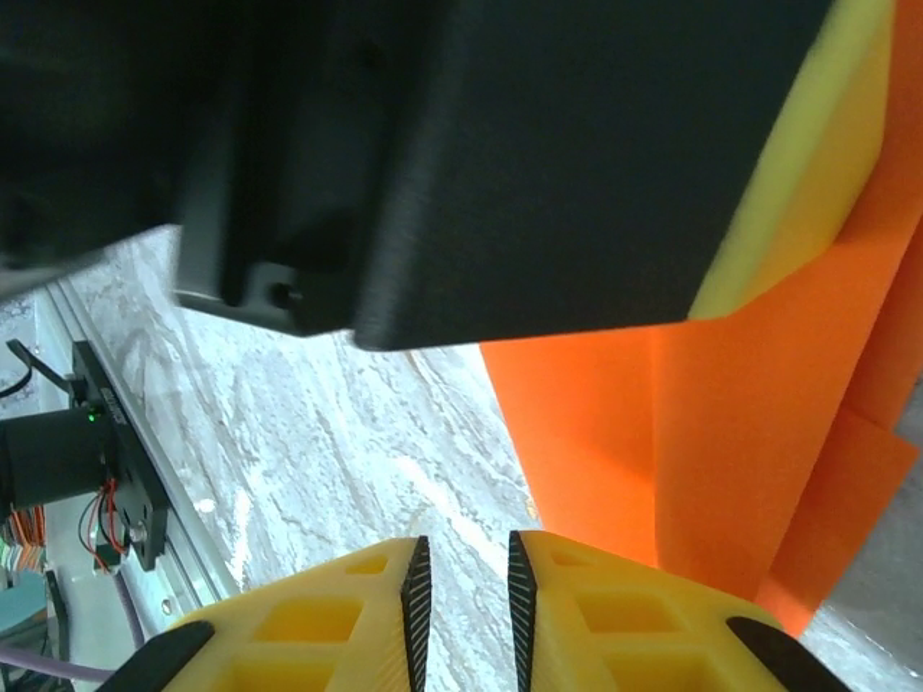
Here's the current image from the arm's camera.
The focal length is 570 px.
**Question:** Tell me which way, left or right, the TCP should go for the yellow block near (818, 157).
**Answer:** right

